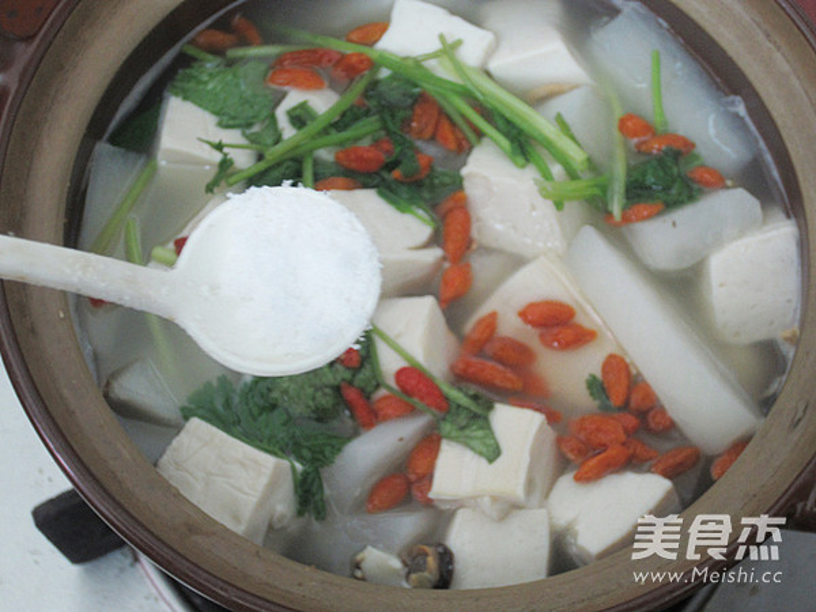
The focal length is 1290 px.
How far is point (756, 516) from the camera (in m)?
0.325
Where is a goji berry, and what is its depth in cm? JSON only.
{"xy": [487, 374], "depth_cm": 37.5}
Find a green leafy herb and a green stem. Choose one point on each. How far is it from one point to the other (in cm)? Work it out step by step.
Green leafy herb: pixel (269, 435), depth ~ 36.6 cm
Green stem: pixel (150, 317), depth ~ 37.6 cm
Offset across the image ~ 4.9 cm
Depth offset = 37.6 - 36.6 = 1.0 cm
Straight-line distance = sqrt(offset across the image**2 + depth offset**2) = sqrt(4.9**2 + 1.0**2) = 5.0 cm
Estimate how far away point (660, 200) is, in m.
0.395
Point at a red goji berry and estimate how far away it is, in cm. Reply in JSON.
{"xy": [295, 78], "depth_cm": 40.5}
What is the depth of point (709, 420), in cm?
37.6
